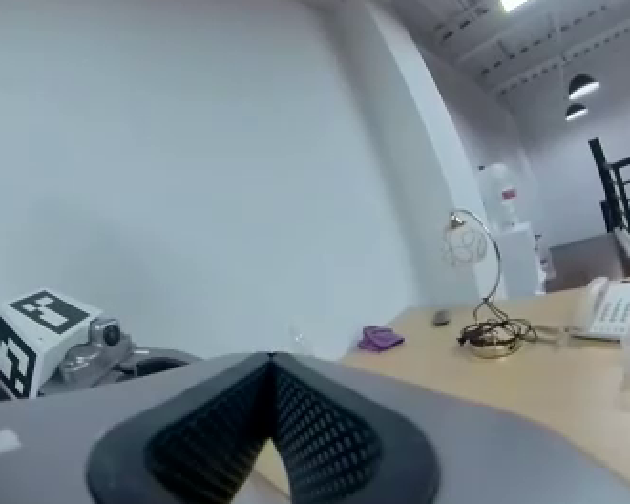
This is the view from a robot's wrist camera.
### Depth of the point at column 474, row 396 from the viewer?
a: 31.0 cm b: 59.9 cm c: 16.1 cm d: 8.3 cm
b

### Identify the one closer to the camera: the point at column 178, row 249 or the point at column 251, row 14.
a: the point at column 251, row 14 b: the point at column 178, row 249
b

### Tell me how far it is between the point at column 317, row 283 and the point at column 197, row 88.
a: 81.9 cm b: 39.9 cm
a

### What's the length of the vector from the point at column 128, row 6 to the point at column 178, row 249?
a: 947.6 cm b: 202.4 cm c: 437.9 cm d: 93.5 cm
d

### I need to know: is the point at column 346, row 243 over 50 cm from the camera?
a: Yes b: No
a

